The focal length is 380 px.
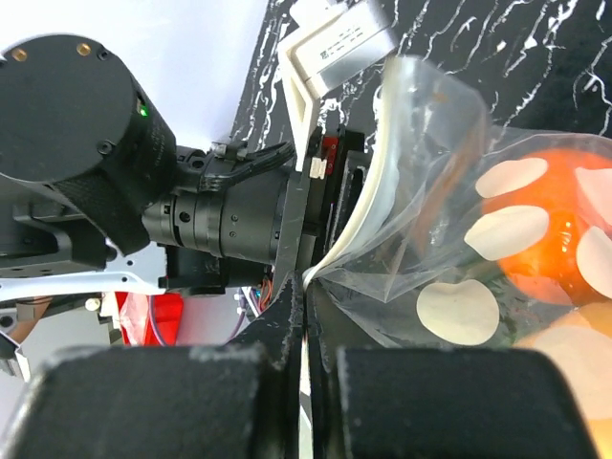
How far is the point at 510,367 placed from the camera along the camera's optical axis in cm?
3.3

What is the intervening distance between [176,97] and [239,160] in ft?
1.716

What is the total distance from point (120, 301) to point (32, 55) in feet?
3.734

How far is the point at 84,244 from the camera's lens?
19.4 cm

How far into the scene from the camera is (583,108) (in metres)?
0.227

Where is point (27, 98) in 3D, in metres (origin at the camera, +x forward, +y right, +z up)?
(0.132, -0.101, 0.048)

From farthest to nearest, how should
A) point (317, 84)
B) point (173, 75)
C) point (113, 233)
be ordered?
1. point (173, 75)
2. point (113, 233)
3. point (317, 84)

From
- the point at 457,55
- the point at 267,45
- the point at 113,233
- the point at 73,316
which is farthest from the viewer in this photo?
the point at 73,316

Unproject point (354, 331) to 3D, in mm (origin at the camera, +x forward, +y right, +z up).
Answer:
(90, 11, -24)

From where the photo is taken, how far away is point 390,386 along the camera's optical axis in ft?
0.114

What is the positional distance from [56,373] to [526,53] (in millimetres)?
313

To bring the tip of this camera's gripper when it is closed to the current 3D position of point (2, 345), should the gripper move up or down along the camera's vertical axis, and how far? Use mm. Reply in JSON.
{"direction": "down", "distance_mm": 176}

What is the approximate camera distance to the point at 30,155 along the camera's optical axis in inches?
5.10

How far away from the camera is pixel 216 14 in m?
0.592

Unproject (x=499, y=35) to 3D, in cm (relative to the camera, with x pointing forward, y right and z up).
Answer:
(27.1, 13.9, 14.5)

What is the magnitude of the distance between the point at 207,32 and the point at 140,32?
0.102 m

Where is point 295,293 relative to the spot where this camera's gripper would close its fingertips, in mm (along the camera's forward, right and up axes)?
(-28, -3, 0)

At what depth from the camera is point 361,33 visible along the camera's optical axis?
154mm

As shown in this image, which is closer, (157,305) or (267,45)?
(267,45)

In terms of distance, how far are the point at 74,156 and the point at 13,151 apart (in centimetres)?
1.9

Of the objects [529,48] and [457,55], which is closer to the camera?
[529,48]

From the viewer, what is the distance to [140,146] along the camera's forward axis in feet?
0.490

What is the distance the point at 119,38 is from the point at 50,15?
8.4 centimetres

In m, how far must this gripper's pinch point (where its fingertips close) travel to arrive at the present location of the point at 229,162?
0.084

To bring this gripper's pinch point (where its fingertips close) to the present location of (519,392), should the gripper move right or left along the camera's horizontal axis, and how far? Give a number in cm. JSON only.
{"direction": "right", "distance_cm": 2.0}

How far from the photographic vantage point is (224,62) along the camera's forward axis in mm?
645

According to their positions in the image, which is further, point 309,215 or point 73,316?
point 73,316
